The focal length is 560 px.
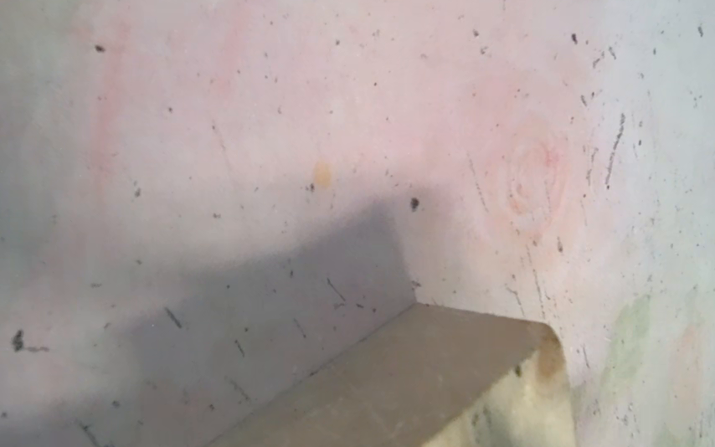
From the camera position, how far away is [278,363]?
12.4 centimetres

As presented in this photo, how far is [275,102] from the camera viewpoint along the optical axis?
121 millimetres

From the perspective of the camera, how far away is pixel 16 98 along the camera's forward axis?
0.086 meters

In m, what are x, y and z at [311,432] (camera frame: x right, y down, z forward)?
(-0.010, 0.038, 0.109)

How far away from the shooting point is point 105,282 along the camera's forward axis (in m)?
0.097

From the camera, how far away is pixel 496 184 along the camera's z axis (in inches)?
7.01

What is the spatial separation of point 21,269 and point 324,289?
0.218ft

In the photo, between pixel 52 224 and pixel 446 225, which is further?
pixel 446 225

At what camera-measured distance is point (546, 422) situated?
0.121 m

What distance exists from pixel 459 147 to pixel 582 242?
76 millimetres

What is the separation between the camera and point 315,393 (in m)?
0.122

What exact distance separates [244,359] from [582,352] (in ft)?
0.480

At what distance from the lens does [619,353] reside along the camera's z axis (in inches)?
9.37

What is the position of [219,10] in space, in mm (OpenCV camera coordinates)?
(-28, -40, 112)

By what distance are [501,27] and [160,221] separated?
4.75 inches

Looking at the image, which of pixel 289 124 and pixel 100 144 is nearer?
pixel 100 144

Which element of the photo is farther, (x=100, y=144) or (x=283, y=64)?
(x=283, y=64)

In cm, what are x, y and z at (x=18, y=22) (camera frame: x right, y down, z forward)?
(-5.6, -3.1, 8.6)

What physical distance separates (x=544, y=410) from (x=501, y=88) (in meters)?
0.093

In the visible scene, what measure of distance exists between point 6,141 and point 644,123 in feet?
0.768

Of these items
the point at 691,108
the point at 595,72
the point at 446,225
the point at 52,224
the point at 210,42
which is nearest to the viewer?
the point at 52,224

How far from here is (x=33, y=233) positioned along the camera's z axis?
0.290 ft

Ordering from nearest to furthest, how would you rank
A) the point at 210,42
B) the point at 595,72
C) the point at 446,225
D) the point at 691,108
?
1. the point at 210,42
2. the point at 446,225
3. the point at 595,72
4. the point at 691,108
